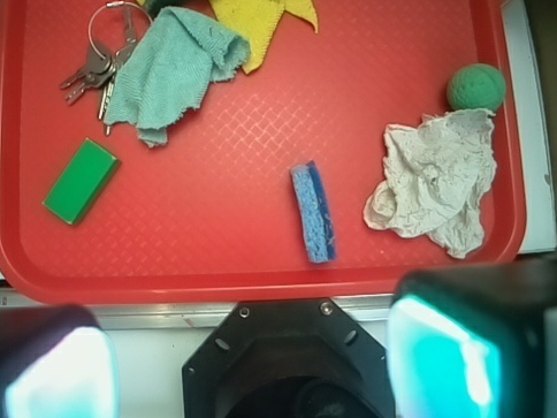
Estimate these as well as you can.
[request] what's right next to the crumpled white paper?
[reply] A green ball is touching its upper right edge.
[request] what depth is the keys @ 96,67 at
No need to be exact. Spell it out.
[reply] three hundred millimetres
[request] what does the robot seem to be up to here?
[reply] It looks like it's about to pick something from a tray of mixed small objects.
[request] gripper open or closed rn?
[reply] Open, fingers wide apart
[request] How far into the scene is the green ball @ 477,88, counting from the camera? No need to be exact. Spell it out.
[reply] two hundred ninety-nine millimetres
[request] From the red tray @ 250,268, how far is the keys @ 96,67? No need to be exact. Spell it out.
[reply] two hundred eleven millimetres
